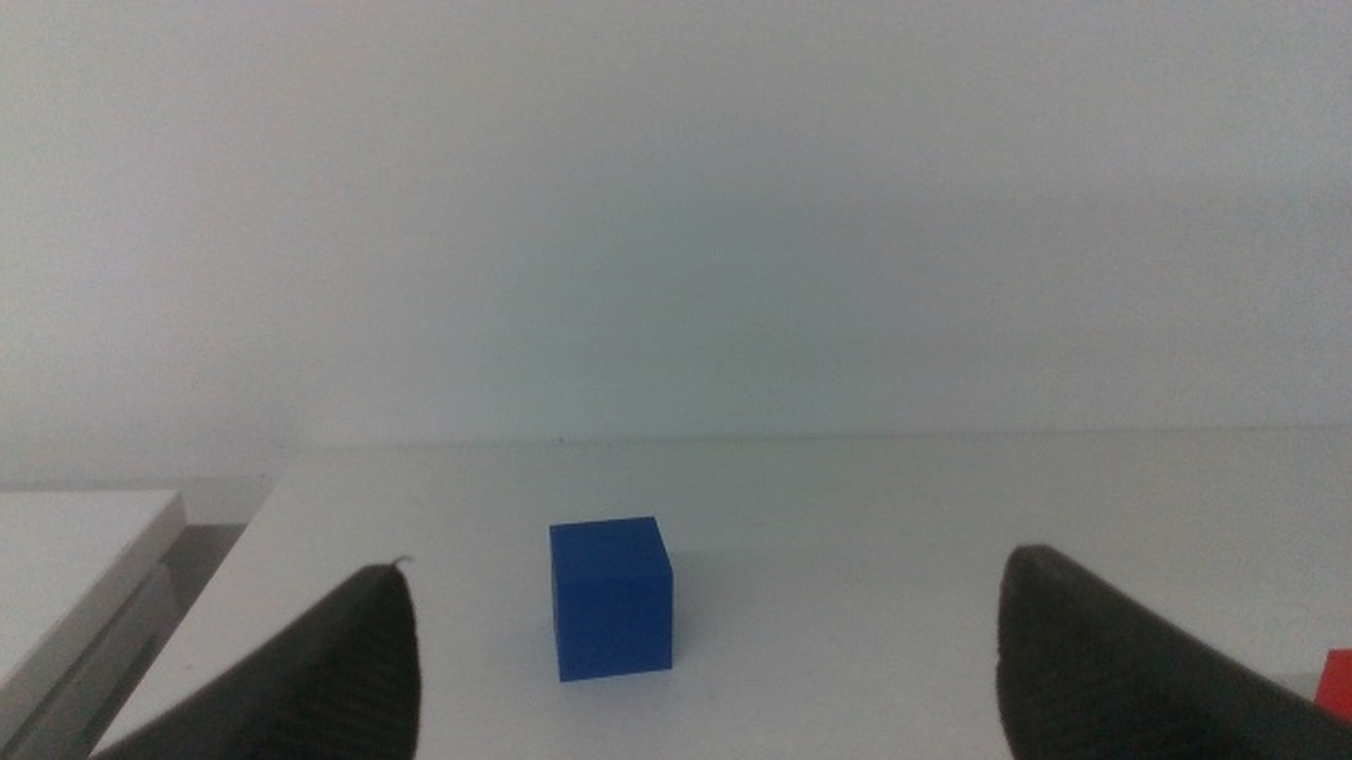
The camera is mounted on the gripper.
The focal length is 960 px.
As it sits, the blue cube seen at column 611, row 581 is 6 cm tall.
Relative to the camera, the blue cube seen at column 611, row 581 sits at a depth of 40 cm.
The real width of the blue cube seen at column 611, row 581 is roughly 5 cm.
